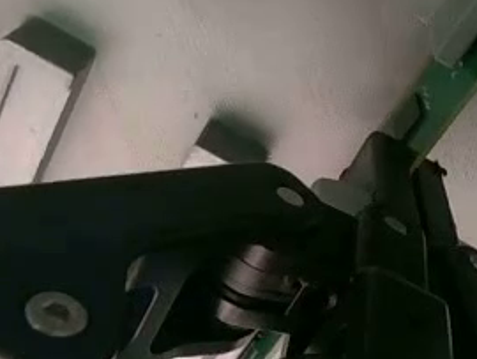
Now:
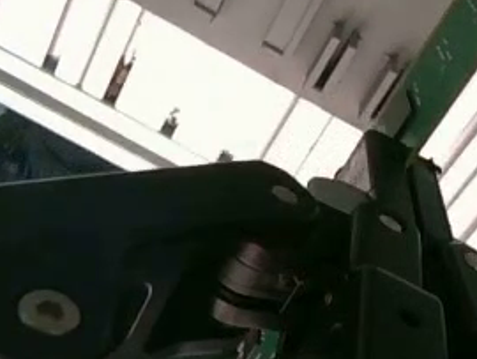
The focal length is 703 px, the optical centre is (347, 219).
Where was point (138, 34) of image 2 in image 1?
out of view
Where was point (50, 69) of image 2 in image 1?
out of view
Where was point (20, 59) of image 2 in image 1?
out of view
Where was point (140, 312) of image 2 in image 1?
on the gripper
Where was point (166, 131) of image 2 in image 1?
out of view
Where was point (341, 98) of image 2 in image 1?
out of view
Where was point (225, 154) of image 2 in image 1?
out of view
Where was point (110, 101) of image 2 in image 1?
out of view
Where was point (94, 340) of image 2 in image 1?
on the gripper
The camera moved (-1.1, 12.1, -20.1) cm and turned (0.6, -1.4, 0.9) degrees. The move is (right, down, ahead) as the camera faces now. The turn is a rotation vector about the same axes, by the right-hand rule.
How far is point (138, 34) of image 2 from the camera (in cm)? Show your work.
Same point in image 1: out of view, so can't triangulate
Depth ≈ 41.4 cm
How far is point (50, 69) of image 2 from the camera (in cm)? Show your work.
Same point in image 1: out of view, so can't triangulate
Depth ≈ 42.9 cm
